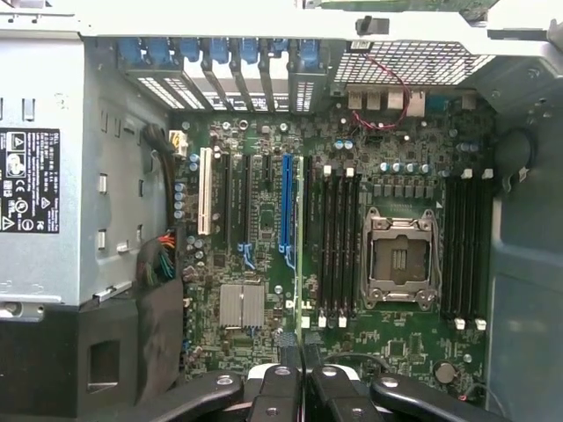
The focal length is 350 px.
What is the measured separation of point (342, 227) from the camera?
34.8 centimetres

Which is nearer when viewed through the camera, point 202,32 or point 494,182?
point 202,32

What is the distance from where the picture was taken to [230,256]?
0.355 metres

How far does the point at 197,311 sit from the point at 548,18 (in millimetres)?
365

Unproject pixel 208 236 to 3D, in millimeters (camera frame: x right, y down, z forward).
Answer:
(-75, 22, 355)

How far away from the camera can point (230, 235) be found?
354 millimetres

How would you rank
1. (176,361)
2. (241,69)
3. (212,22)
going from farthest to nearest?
1. (176,361)
2. (241,69)
3. (212,22)

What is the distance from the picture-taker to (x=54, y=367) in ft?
0.693

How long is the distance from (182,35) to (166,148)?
11.7 centimetres

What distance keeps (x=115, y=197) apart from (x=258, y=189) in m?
0.140

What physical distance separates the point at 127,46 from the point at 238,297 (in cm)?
23.6

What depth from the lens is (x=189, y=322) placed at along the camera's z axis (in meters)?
0.357

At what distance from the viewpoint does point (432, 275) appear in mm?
347

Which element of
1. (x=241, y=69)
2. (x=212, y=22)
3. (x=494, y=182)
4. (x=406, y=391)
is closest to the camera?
(x=406, y=391)

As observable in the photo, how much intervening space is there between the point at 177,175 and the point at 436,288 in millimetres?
287

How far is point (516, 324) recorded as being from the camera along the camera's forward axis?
0.998 ft

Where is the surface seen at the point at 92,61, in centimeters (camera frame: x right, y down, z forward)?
(-12.0, -9.8, 21.8)

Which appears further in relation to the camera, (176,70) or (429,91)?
(429,91)

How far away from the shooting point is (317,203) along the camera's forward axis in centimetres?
35.1

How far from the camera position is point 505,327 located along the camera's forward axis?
0.321 meters

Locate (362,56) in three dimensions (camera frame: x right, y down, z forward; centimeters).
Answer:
(6.0, -11.6, 25.3)

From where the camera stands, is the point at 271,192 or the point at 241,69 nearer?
the point at 241,69

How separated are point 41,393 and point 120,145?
17.2 centimetres
